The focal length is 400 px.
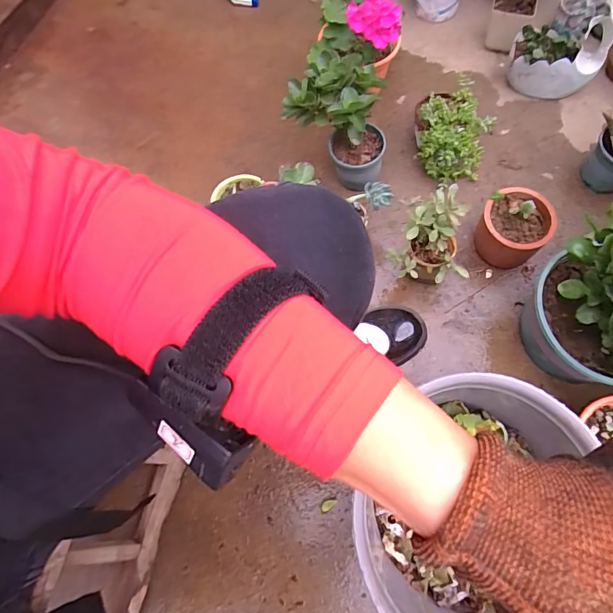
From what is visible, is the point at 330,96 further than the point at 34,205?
Yes

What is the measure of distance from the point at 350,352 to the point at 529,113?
91.9 centimetres

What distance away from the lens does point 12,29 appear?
1083 mm

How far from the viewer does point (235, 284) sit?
7.16 inches

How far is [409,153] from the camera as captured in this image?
31.87 inches

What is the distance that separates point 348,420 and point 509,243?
59.4cm

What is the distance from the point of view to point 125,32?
102.0cm

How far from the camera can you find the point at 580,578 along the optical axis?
12.4cm

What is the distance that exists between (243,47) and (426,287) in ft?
2.412

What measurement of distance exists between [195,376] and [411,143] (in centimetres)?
79.3

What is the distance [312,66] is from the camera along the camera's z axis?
0.613 metres

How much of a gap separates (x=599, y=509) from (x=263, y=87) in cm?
101.3

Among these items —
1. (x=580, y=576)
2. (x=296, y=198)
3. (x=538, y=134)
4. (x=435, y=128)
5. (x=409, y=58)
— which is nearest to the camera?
(x=580, y=576)

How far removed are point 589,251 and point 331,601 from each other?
0.599 metres

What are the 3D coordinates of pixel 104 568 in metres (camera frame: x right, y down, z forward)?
(-0.268, 0.349, 0.635)

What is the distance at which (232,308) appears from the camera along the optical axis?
179mm

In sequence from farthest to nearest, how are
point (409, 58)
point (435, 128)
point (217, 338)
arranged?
point (409, 58) > point (435, 128) > point (217, 338)

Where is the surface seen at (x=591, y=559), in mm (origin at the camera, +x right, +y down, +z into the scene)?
(89, 78, 125)

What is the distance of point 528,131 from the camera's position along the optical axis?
791 millimetres

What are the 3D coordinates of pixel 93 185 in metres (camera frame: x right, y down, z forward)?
(-0.097, -0.058, 0.195)

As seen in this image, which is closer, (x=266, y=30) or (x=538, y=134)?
(x=538, y=134)

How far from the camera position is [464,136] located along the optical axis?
2.309 ft

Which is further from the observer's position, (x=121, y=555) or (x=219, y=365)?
(x=121, y=555)
